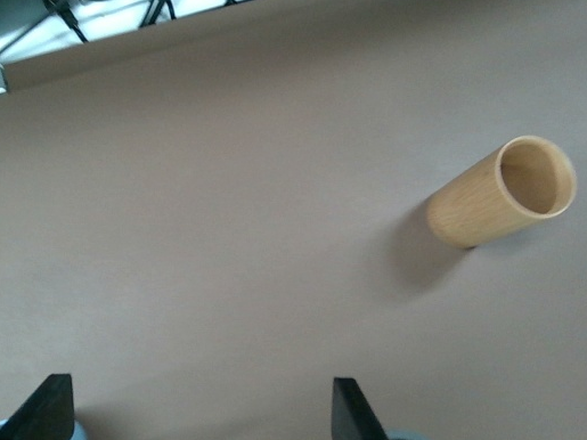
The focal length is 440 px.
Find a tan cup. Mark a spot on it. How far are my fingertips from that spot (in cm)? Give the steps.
Where the fingertips would meet: pixel (207, 386), depth ~ 16.4 cm
Tan cup: pixel (521, 185), depth ~ 46.8 cm
Forward = object depth - fingertip depth = 46.8 - 16.4 = 30.4 cm
Right of the fingertips ~ 31.6 cm
Down from the fingertips ~ -10.4 cm
Distance = sqrt(forward**2 + right**2 + down**2) = sqrt(30.4**2 + 31.6**2 + (-10.4)**2) = 45.1 cm
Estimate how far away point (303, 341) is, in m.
0.477
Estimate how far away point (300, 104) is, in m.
0.557
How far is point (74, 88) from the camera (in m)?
0.535
